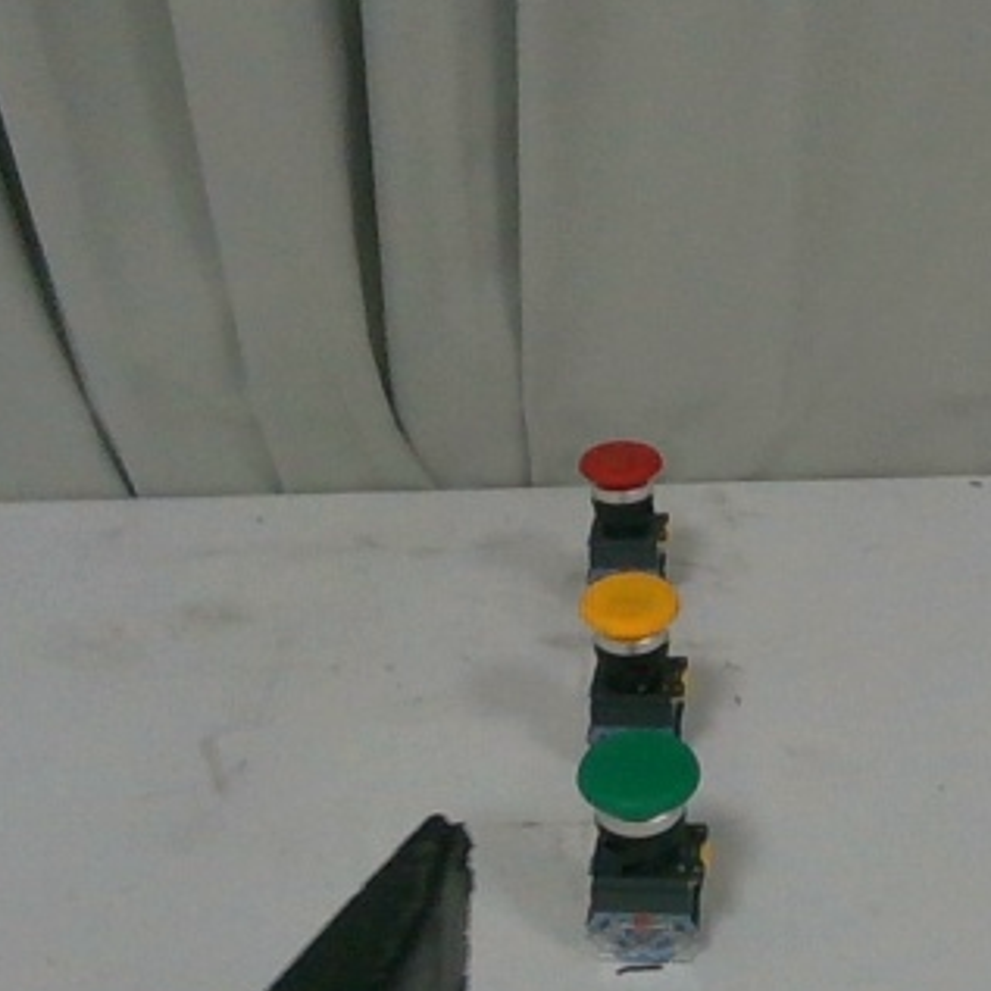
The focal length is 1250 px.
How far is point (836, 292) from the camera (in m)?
0.626
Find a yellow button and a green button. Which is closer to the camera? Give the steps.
Yellow button: pixel (626, 608), depth ≈ 45.9 cm
Green button: pixel (642, 773), depth ≈ 38.5 cm
Compare the depths: 38.5 < 45.9
Closer to the camera: green button
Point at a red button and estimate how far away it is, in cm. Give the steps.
Location: (620, 467)
Endpoints: (579, 467), (661, 467)
Apparent span = 661 − 579 = 82 px
Actual span ≈ 3.7 cm
Depth = focal length × actual span ÷ apparent span = 1250 × 3.7 ÷ 82 = 56.4 cm
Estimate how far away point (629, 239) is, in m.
0.603
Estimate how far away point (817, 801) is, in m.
0.483
